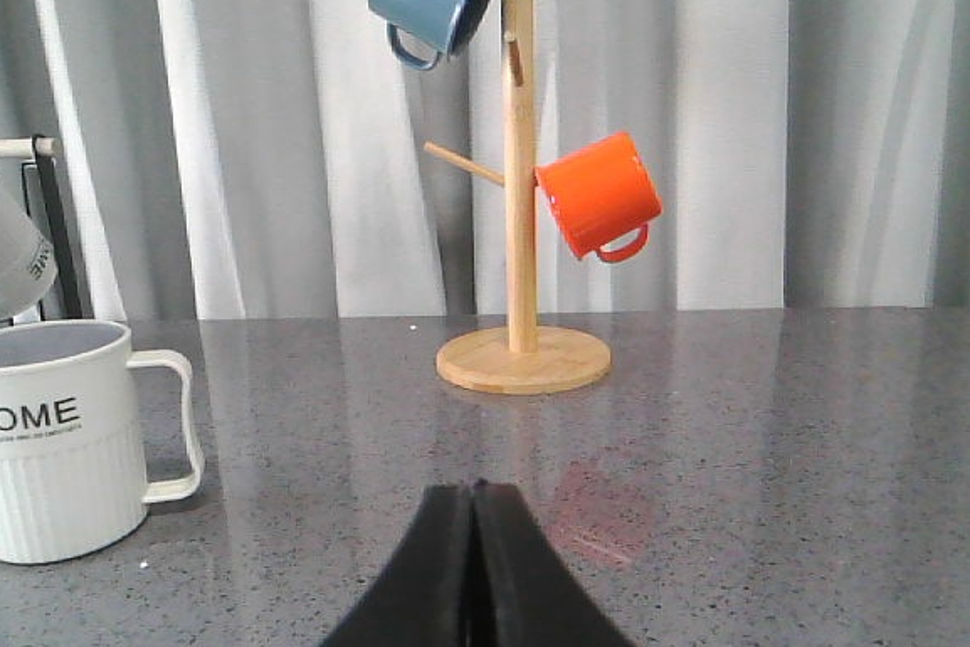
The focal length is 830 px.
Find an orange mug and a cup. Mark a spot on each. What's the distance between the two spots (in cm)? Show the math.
Orange mug: pixel (600, 194), depth: about 55.2 cm
Cup: pixel (49, 439), depth: about 36.5 cm
Difference in the image plane: about 30.6 cm
Depth difference = 55.2 - 36.5 = 18.7 cm
Straight-line distance = sqrt(difference in the image plane^2 + depth difference^2) = sqrt(30.6^2 + 18.7^2) = 35.9 cm
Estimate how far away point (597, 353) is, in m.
0.61
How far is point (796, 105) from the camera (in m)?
0.70
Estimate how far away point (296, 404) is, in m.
0.57
